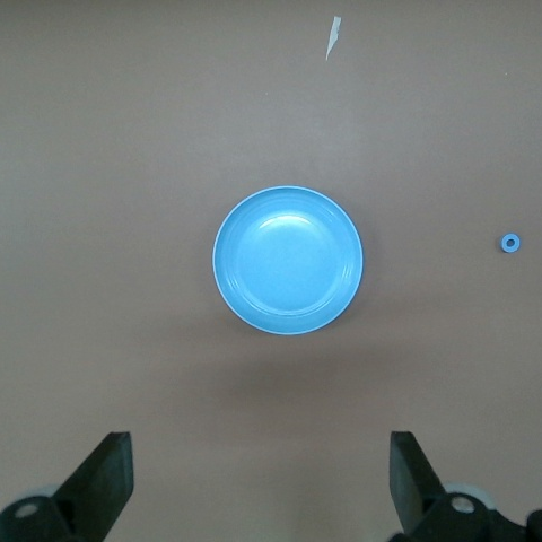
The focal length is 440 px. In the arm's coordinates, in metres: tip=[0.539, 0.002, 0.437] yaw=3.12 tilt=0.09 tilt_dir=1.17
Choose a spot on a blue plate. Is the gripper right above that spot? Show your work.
Blue plate: pixel (289, 260)
Where the gripper would land: (293, 265)
Error right in the picture ≈ -0.006 m
Error up in the picture ≈ 0.008 m
Picture right, in the arm's axes = (cos(yaw), sin(yaw)) = (cos(3.12), sin(3.12)) = (-1.000, 0.022)
Picture up, in the arm's axes = (-sin(yaw), cos(yaw)) = (-0.022, -1.000)
Move = error right * picture right + error up * picture up = -0.006 * (-1.000, 0.022) + 0.008 * (-0.022, -1.000) = (0.006, -0.008) m
Target = tip + move = (0.539, 0.002) + (0.006, -0.008) = (0.545, -0.006) m
Distance to move = sqrt(0.006^2 + (-0.008)^2) = 0.010 m
Lined up (within 0.02 m)? 0.010 < 0.02, so yes
